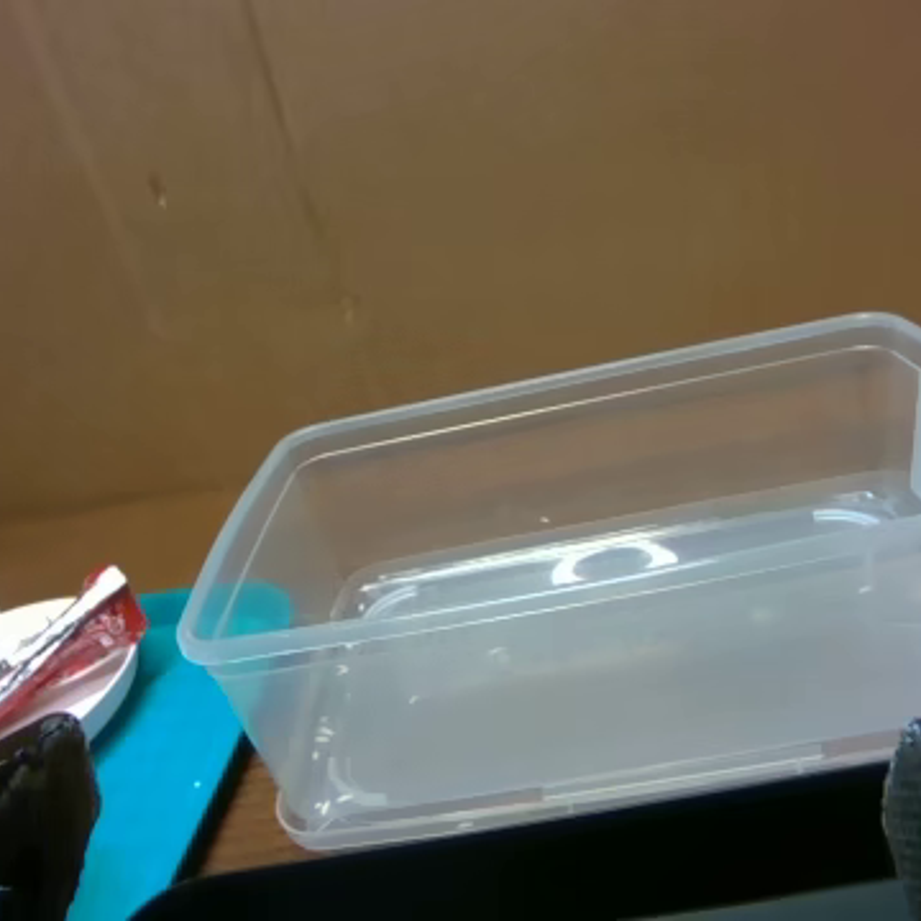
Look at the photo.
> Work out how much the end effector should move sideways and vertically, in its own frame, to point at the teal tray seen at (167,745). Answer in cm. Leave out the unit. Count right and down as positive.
(-15.5, 22.0)
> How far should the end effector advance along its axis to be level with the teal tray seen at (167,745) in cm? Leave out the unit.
23.1
